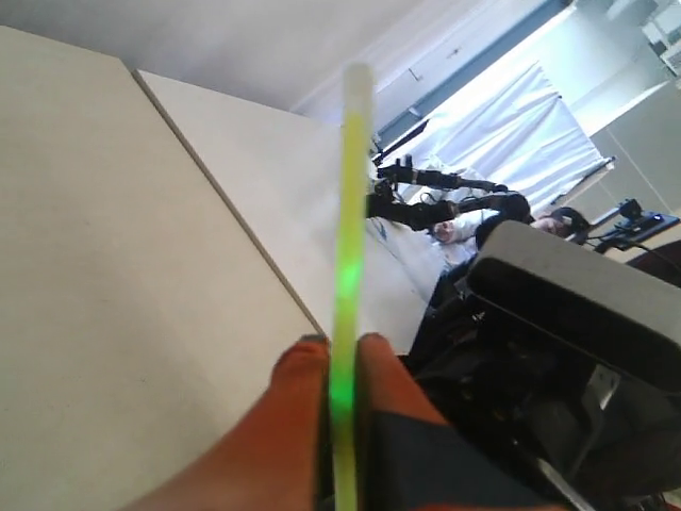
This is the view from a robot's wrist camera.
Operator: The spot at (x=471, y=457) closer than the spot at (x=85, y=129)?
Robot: yes
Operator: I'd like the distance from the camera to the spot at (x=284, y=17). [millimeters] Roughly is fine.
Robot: 1329 mm
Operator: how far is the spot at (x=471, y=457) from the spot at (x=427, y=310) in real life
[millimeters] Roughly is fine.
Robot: 1495 mm
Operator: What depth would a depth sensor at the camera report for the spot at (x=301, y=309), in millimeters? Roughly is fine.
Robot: 888 mm
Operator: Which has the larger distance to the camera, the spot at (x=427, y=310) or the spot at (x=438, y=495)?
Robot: the spot at (x=427, y=310)
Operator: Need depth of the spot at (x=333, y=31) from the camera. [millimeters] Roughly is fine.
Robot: 1582 mm
